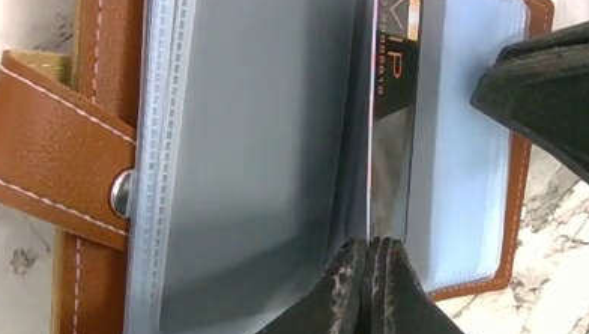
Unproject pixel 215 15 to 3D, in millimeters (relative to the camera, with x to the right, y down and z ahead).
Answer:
(-15, -29, 131)

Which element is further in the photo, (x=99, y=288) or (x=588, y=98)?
(x=588, y=98)

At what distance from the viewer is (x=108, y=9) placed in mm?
123

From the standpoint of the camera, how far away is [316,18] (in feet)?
0.491

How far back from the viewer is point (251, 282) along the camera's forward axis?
0.489 feet

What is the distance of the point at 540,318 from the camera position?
257mm

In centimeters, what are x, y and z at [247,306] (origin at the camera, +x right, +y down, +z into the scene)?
(-1.0, 3.1, 14.9)

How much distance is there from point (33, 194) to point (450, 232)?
119 millimetres

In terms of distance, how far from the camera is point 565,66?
163 mm

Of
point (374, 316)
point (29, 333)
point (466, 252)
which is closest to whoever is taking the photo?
point (374, 316)

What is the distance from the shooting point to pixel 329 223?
0.538 ft

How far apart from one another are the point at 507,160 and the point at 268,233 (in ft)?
0.322

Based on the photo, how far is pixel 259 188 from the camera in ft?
0.478

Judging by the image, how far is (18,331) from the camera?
0.492ft

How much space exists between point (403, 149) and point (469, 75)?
37 mm

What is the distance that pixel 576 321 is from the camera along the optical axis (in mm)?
273

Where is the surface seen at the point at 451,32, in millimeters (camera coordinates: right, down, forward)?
(44, -38, 178)

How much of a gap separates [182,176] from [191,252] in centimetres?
1.6

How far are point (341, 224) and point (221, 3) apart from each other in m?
0.063

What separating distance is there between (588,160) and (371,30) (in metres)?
0.073

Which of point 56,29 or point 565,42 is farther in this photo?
point 565,42

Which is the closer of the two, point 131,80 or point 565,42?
point 131,80

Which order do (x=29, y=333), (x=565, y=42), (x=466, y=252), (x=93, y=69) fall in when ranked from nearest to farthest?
(x=93, y=69)
(x=29, y=333)
(x=565, y=42)
(x=466, y=252)
